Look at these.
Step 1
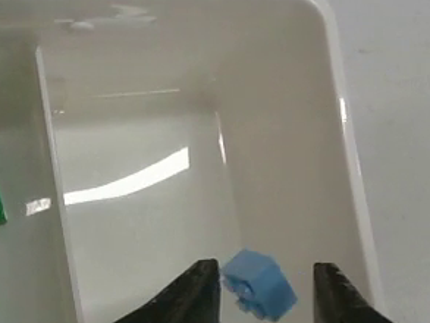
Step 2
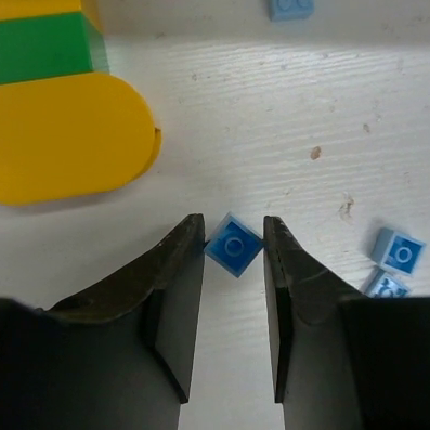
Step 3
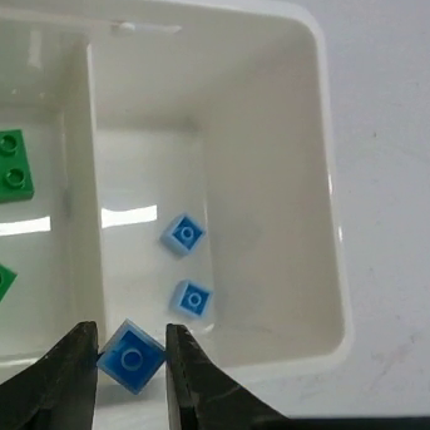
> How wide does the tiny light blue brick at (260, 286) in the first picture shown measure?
Around 0.9 in across.
